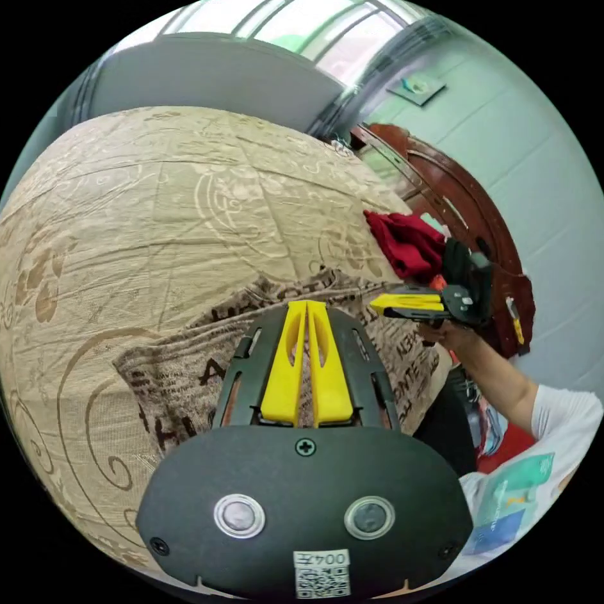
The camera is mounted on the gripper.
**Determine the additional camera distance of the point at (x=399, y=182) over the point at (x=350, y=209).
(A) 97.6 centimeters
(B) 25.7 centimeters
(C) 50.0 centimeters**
C

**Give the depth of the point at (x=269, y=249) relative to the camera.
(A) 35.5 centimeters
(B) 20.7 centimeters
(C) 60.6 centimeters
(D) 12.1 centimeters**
A

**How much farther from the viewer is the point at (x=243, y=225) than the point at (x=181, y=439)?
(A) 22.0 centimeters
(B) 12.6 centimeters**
A

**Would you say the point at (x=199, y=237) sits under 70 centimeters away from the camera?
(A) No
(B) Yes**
B

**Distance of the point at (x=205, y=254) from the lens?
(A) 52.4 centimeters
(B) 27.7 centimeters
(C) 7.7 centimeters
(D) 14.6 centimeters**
B

